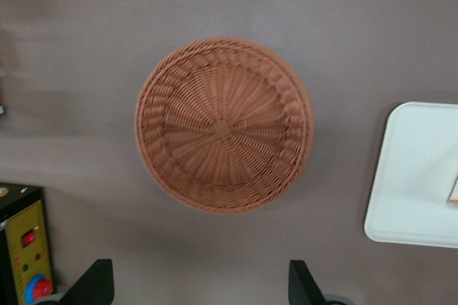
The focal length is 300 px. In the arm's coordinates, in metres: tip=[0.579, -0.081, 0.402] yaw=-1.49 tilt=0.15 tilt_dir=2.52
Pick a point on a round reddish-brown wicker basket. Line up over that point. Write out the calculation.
Round reddish-brown wicker basket: pixel (224, 118)
Going straight down, the gripper lands at: (239, 137)
Offset right in the image ≈ -0.025 m
Offset up in the image ≈ 0.034 m
Image right, in the arm's axes = (cos(yaw), sin(yaw)) = (cos(-1.49), sin(-1.49)) = (0.081, -0.997)
Image up, in the arm's axes = (-sin(yaw), cos(yaw)) = (0.997, 0.081)
Move = offset right * image right + offset up * image up = -0.025 * (0.081, -0.997) + 0.034 * (0.997, 0.081) = (0.032, 0.028) m
Target = tip + move = (0.579, -0.081) + (0.032, 0.028) = (0.611, -0.053) m
Length of the move = sqrt(0.032^2 + 0.028^2) = 0.043 m
Lined up before moving (within 0.02 m)? 0.043 >= 0.02, so no
